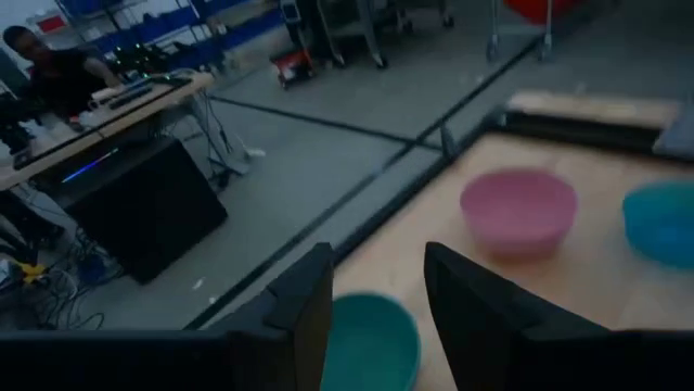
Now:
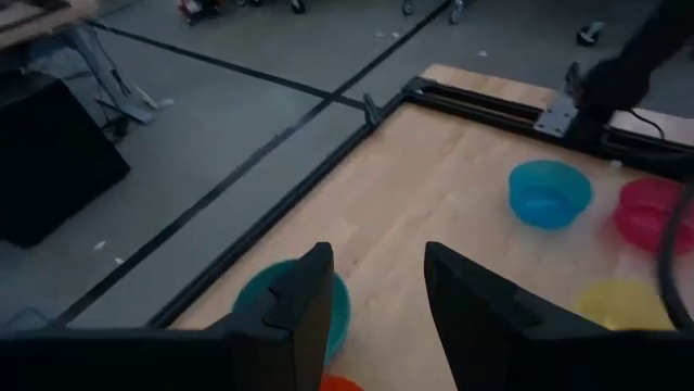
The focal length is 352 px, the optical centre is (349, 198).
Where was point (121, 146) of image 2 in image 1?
[223, 195]
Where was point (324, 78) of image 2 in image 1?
[406, 125]
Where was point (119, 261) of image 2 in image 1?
[212, 300]
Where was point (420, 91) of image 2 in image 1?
[504, 118]
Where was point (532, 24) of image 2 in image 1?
[641, 51]
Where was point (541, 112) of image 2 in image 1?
[661, 130]
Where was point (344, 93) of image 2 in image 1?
[426, 139]
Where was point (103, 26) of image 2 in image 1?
[218, 98]
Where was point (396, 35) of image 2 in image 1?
[480, 79]
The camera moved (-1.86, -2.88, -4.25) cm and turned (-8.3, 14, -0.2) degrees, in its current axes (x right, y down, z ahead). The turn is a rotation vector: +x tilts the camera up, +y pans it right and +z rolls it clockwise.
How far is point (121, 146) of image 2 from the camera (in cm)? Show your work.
Same point in image 1: (223, 195)
Lens distortion: small
Corrected for the turn = (223, 195) rotated by (8.3, -14, 0.2) degrees = (112, 139)
Shift in x = 112 - 121 = -9 px, too small to triangulate
Depth by eye ≈ 219.3 cm
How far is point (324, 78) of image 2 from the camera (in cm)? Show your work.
Same point in image 1: (406, 125)
Lens distortion: small
Corrected for the turn = (406, 125) rotated by (8.3, -14, 0.2) degrees = (320, 71)
Shift in y = 71 - 78 = -7 px, too small to triangulate
Depth by eye ≈ 243.9 cm
